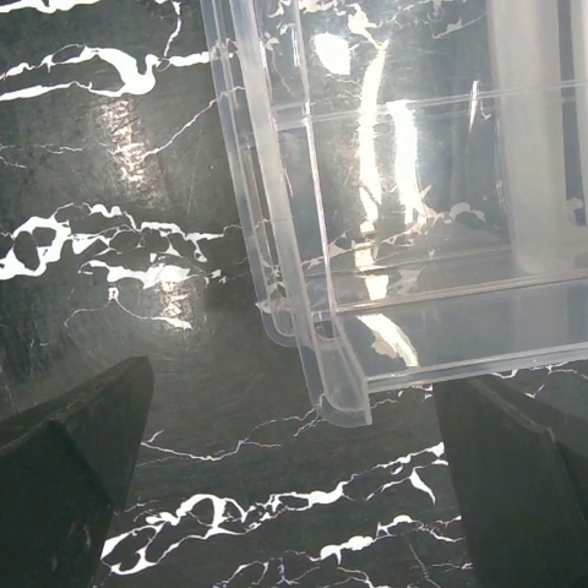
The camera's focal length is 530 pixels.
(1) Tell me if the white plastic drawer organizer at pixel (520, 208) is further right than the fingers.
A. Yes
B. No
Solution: A. Yes
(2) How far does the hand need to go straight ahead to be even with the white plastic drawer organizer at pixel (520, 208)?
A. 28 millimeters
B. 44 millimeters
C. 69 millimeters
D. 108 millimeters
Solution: D. 108 millimeters
